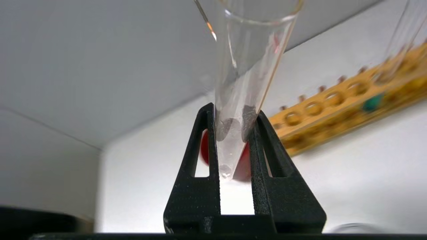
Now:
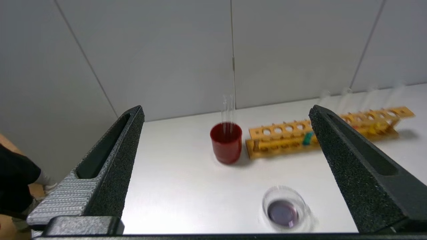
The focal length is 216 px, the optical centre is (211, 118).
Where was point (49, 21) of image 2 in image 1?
out of view
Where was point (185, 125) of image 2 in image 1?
[173, 125]
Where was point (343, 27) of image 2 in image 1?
out of view
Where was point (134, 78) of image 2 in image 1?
[68, 93]
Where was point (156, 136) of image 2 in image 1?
[140, 155]
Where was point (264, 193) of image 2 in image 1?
hidden
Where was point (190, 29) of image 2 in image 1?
out of view
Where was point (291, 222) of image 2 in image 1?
out of view
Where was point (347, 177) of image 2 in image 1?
on the gripper
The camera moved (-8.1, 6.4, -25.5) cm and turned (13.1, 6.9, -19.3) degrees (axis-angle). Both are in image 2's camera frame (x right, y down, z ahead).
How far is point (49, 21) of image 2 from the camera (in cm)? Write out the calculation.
In image 1: out of view, so can't triangulate
Depth by eye ≈ 53.4 cm
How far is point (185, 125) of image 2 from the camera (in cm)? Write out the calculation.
In image 1: (173, 125)
Lens distortion: small
Corrected for the turn = (173, 125) rotated by (-13.1, -6.9, 19.3) degrees = (136, 157)
Shift in x = 136 - 185 = -49 px
Pixels from centre = 136 - 211 = -75 px
Depth = (focal length × move right - pixels from centre × move ahead) / shift = (216 × (-8.1) - (-75) × (-25.5)) / (-49) = (-1749.6 - 1912.5) / (-49) = -3662.1 / (-49) = 74.7 cm
